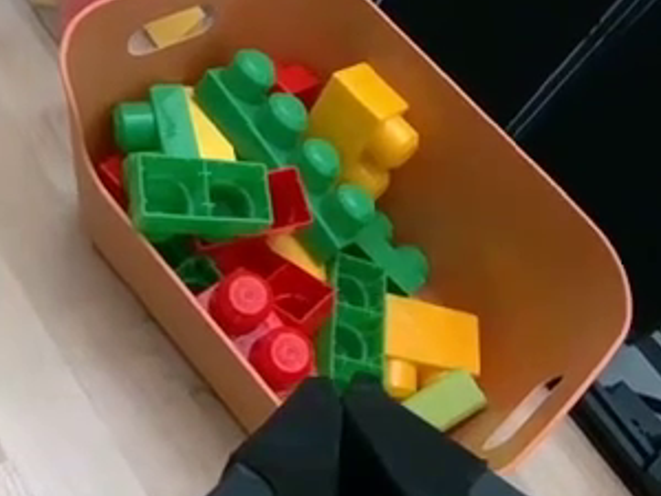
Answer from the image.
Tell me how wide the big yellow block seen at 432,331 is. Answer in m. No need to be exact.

0.04 m

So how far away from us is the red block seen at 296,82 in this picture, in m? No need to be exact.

0.42 m

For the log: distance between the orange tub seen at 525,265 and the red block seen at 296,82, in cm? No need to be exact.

17 cm

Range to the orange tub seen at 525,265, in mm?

389 mm

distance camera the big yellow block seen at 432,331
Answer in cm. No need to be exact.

40 cm

